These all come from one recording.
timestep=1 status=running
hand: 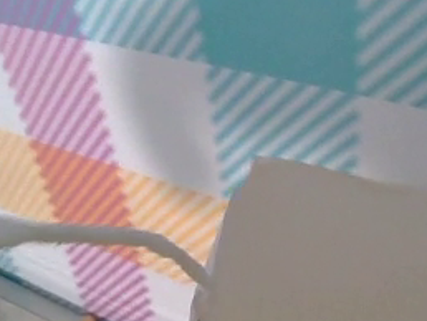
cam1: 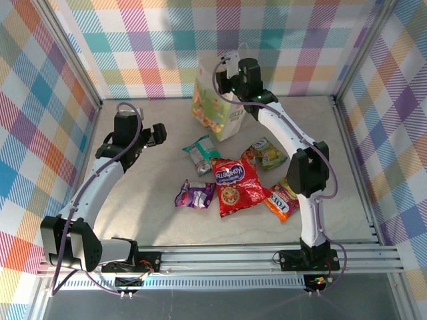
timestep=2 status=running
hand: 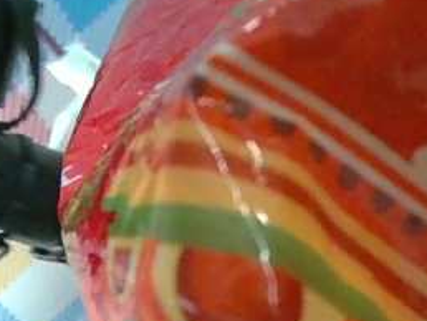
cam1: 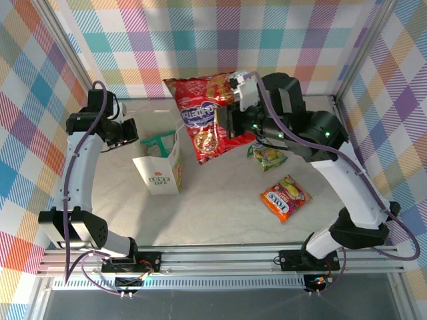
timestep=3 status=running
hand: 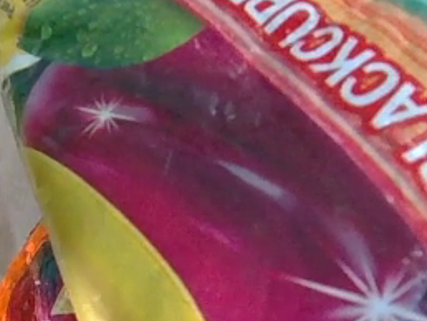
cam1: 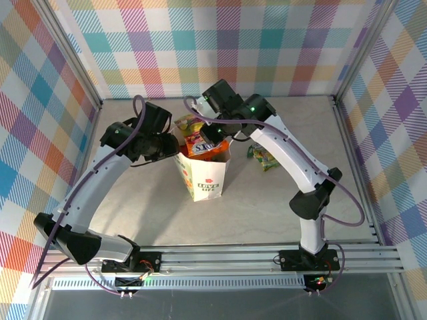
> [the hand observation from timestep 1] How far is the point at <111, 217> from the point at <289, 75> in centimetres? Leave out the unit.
21
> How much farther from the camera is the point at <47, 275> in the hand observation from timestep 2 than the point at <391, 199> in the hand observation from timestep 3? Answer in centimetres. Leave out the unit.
73
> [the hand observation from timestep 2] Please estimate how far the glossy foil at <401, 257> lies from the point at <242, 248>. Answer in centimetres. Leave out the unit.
2
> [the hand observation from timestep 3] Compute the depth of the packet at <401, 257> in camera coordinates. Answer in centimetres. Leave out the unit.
6
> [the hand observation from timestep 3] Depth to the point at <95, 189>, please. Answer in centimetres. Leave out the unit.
7
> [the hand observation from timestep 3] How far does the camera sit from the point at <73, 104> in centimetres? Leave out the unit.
8
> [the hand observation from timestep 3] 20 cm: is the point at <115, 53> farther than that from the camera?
No
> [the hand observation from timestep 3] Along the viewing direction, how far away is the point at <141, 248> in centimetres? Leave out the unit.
7
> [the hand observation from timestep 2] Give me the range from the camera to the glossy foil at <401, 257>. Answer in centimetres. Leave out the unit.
7
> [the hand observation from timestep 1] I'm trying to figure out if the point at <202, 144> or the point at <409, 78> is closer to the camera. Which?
point at <409, 78>
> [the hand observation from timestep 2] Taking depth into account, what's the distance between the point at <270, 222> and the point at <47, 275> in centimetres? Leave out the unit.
78
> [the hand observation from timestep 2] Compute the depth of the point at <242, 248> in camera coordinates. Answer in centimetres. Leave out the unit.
6
